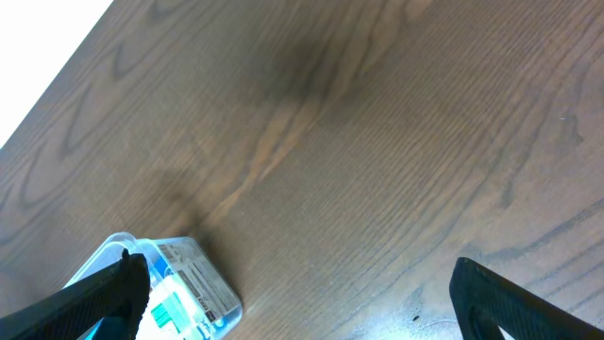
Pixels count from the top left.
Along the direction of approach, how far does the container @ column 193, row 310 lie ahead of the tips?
4.8 in.

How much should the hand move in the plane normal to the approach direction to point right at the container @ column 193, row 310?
Left 3.7 in / down 6.1 in.

